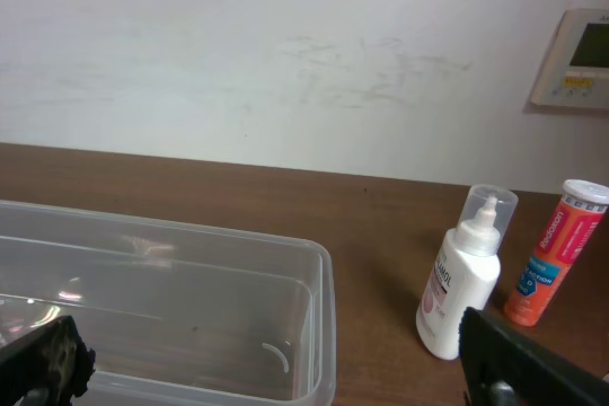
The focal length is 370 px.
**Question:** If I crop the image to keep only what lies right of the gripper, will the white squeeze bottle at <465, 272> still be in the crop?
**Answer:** yes

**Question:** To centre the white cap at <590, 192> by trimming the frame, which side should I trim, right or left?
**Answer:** left

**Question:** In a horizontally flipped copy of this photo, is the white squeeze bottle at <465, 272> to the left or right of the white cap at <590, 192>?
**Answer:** right

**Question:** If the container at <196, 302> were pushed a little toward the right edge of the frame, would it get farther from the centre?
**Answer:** no

